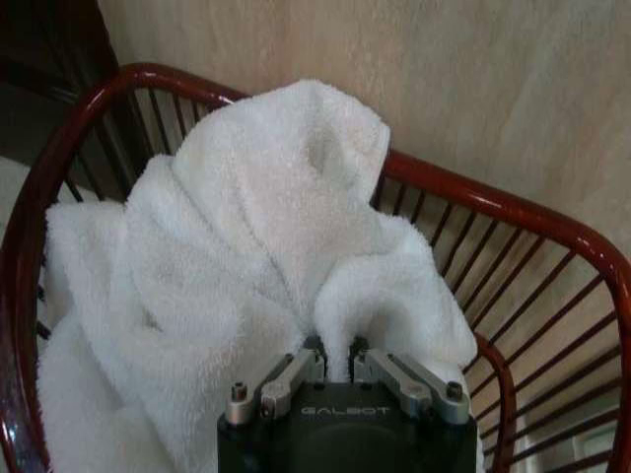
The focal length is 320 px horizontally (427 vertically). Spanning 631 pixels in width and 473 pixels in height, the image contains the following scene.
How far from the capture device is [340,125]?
0.248 metres

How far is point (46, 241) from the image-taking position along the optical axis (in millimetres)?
212

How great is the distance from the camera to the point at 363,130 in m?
0.249

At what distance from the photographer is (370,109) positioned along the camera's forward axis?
245 millimetres
